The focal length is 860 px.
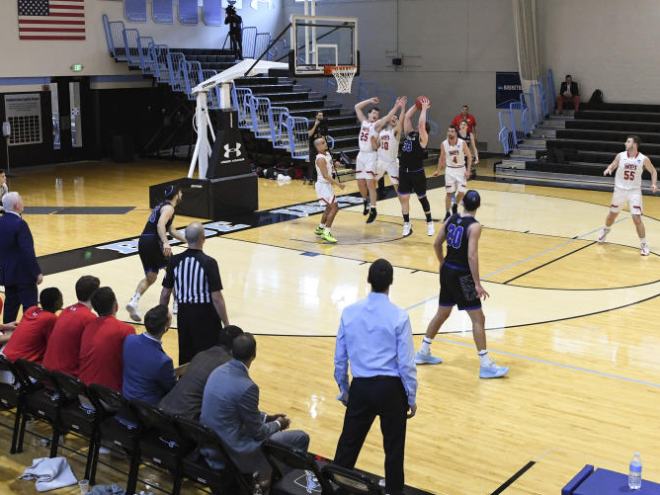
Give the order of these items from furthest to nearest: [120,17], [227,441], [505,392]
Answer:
[120,17]
[505,392]
[227,441]

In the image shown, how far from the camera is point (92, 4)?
2150 cm

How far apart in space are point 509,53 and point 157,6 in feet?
31.6

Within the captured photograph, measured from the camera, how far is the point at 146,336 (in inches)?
227

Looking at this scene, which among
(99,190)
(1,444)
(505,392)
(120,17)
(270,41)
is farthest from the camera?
(270,41)

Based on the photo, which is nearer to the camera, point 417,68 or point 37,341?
point 37,341

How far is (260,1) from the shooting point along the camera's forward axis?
2672cm

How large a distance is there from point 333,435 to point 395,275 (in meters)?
5.05

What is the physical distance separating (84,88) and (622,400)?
18.8 metres

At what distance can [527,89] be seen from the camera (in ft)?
73.1

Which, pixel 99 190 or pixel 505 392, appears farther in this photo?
pixel 99 190

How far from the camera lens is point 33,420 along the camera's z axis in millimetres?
6828

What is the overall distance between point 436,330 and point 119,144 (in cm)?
1706

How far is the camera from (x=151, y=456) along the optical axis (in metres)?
5.48

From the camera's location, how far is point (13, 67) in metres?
19.9

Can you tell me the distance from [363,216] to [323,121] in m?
3.87

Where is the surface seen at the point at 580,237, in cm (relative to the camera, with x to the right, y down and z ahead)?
(401, -16, 1410)

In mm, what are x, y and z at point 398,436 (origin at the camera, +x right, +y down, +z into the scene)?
(412, 1140, 5240)

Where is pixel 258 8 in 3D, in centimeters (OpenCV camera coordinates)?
(-223, -745, 2670)

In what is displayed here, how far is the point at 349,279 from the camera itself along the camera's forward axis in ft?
37.2

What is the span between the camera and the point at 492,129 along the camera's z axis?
24.4 meters

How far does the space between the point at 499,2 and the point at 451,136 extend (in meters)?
11.2

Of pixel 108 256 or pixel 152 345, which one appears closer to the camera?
pixel 152 345
